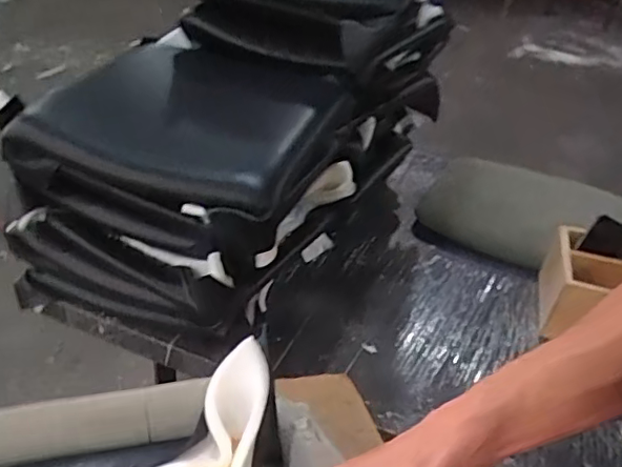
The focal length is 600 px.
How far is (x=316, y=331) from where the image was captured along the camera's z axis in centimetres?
118.7

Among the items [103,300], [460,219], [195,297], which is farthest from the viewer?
[460,219]

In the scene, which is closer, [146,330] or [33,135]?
[33,135]

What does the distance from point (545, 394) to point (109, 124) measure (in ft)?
3.075

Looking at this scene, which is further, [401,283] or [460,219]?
[460,219]

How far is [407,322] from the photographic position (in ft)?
4.045

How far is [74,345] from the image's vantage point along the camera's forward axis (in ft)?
6.307

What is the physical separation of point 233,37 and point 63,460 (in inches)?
42.00

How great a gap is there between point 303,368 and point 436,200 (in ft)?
1.903

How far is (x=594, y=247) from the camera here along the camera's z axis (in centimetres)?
130.5

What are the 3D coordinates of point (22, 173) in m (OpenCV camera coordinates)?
(-0.501, -0.106, 1.015)

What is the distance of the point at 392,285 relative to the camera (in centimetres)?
133.8

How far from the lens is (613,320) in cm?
36.5

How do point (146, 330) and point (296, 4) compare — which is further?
point (296, 4)

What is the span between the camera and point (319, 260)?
4.434ft

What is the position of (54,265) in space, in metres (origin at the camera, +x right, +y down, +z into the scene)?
(-0.489, 0.059, 1.103)

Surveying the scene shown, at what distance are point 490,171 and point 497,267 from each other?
0.259 meters

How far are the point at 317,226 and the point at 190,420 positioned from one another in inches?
24.72

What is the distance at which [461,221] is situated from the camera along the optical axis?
1.494m

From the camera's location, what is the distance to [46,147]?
97.5 centimetres

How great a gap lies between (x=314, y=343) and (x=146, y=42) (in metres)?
0.708

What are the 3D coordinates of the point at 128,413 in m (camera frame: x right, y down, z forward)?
(-0.168, 0.166, 0.529)

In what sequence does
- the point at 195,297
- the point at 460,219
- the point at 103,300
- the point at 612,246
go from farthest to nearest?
the point at 460,219
the point at 612,246
the point at 103,300
the point at 195,297
